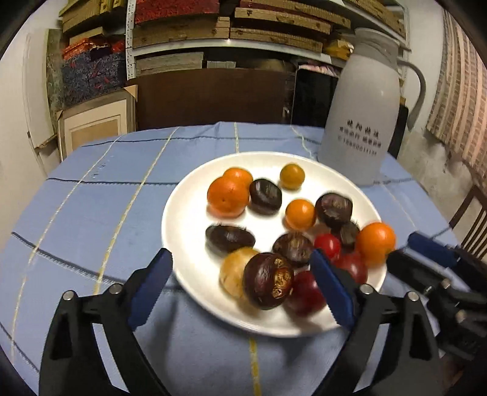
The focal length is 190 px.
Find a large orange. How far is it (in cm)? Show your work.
Position in the image: (227, 196)
Endpoints: (207, 197), (249, 197)
Apparent size = 249 - 207 = 42 px
True size ≈ 4.7 cm
Distance = focal length · true size / apparent size = 190 · 4.7 / 42 = 21.3 cm
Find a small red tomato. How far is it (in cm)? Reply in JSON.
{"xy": [352, 263], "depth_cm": 13.2}
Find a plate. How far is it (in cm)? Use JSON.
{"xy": [186, 219], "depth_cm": 20.0}
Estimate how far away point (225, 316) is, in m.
0.11
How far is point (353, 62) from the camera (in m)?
0.21
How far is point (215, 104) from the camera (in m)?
0.91
